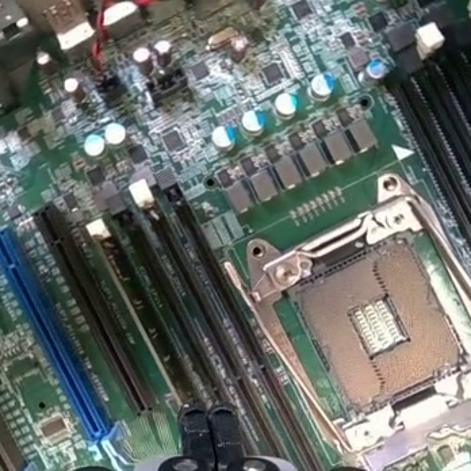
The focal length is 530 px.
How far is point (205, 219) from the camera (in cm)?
21.0
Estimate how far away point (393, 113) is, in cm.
20.2
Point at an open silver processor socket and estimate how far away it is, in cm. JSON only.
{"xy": [386, 328], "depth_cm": 20.6}
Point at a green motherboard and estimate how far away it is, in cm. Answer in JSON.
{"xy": [303, 119], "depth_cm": 20.5}
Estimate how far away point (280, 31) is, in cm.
20.4
